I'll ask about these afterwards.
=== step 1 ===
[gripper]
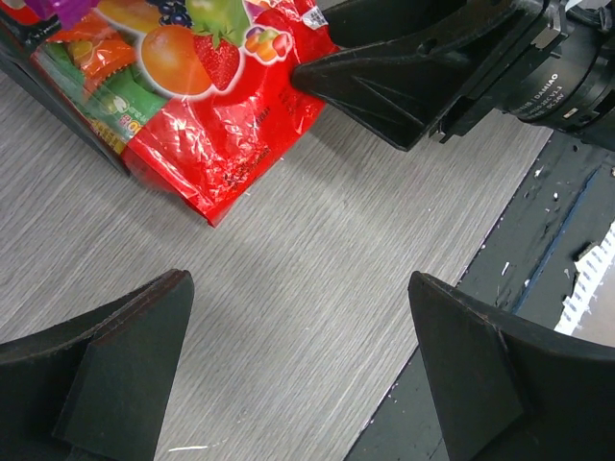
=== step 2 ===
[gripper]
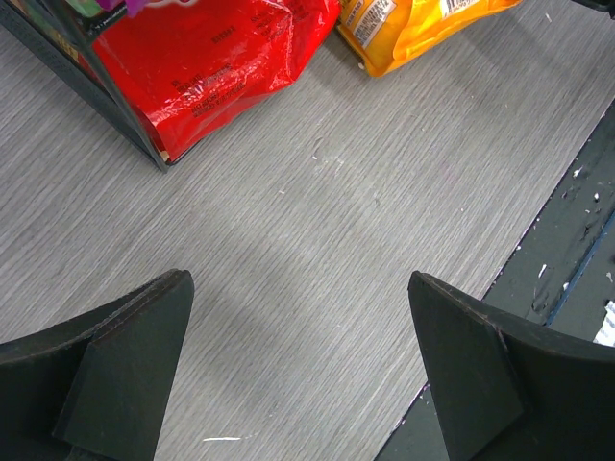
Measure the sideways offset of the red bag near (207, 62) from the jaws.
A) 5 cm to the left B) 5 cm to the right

A

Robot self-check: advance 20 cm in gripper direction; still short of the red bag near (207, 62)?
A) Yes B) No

B

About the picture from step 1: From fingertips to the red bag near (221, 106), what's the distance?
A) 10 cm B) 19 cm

A

